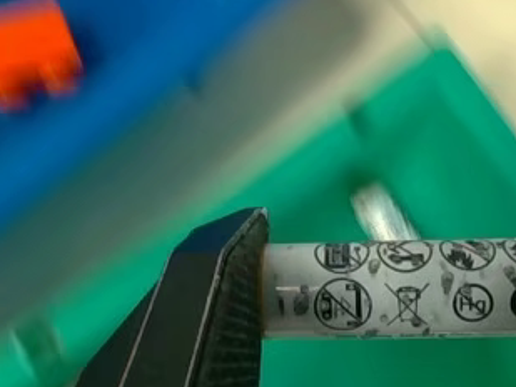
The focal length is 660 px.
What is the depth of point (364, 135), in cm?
18.6
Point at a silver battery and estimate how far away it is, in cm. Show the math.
Location: (428, 284)
Edges: (432, 240), (433, 335)
Span in the image = sqrt((433 - 432)^2 + (335 - 240)^2) = 95 px
Actual span: about 1.3 cm
Distance = focal length * actual span / span in the image = 660 * 1.3 / 95 = 9.0 cm
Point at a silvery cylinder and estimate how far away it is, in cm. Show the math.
Location: (378, 212)
Edges: (365, 230), (399, 206)
Span in the image = sqrt((399 - 365)^2 + (230 - 206)^2) = 42 px
Actual span: about 1.4 cm
Distance = focal length * actual span / span in the image = 660 * 1.4 / 42 = 22.0 cm
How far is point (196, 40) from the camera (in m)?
0.183
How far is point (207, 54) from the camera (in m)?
0.186
